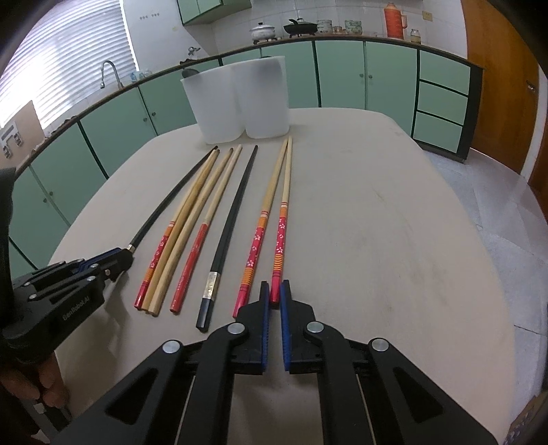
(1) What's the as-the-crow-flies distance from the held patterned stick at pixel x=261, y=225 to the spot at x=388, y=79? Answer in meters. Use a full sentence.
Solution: The spot at x=388, y=79 lies at a distance from the held patterned stick at pixel x=261, y=225 of about 1.50m.
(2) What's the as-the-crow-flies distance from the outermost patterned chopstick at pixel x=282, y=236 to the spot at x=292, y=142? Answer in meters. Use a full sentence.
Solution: The spot at x=292, y=142 lies at a distance from the outermost patterned chopstick at pixel x=282, y=236 of about 0.17m.
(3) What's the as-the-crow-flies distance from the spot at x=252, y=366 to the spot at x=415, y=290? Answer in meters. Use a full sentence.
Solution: The spot at x=415, y=290 lies at a distance from the spot at x=252, y=366 of about 0.11m.
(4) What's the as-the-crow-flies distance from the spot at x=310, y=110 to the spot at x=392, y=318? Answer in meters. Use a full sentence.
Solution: The spot at x=392, y=318 lies at a distance from the spot at x=310, y=110 of about 0.40m.
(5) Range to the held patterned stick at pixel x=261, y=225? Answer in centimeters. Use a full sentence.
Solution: The camera is separated from the held patterned stick at pixel x=261, y=225 by 16cm.
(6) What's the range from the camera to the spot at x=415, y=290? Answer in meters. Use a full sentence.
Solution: The z-distance from the camera to the spot at x=415, y=290 is 0.11m.
